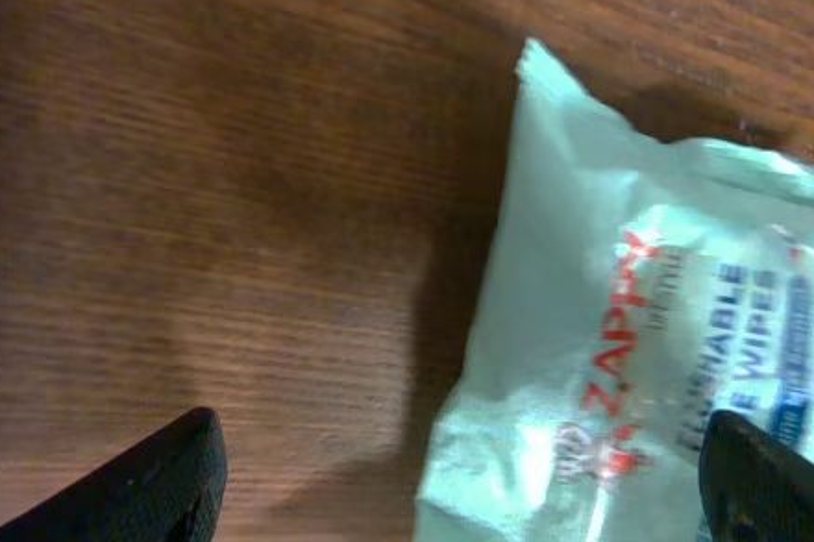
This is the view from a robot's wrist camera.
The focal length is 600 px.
### Along the gripper's forward direction, how far do the fingertips have left to the teal plastic packet near (679, 302)? Tell me briefly.
6 mm or so.

### How far vertically does the teal plastic packet near (679, 302) sit from the gripper's forward line, in the gripper's own frame? Tell me briefly.
23 mm up relative to the gripper axis.

### Would the gripper have to move left or right to meet the teal plastic packet near (679, 302)? Tell me briefly.
That's right.

